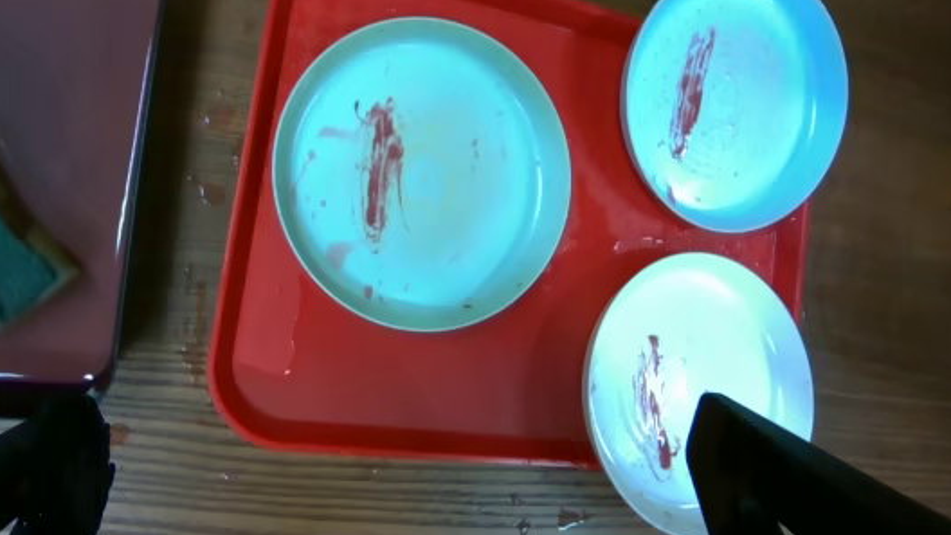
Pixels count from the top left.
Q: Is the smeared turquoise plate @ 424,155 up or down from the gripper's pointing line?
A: down
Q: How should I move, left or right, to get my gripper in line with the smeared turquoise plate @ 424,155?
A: right
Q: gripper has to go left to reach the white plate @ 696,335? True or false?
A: false
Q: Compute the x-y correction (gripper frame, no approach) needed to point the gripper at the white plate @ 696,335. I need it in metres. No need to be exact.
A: 0.21 to the right, then 0.19 down
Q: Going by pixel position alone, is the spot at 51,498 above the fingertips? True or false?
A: false
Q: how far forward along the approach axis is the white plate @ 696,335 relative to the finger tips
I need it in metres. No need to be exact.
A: 0.27
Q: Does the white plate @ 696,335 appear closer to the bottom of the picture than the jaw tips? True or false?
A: false
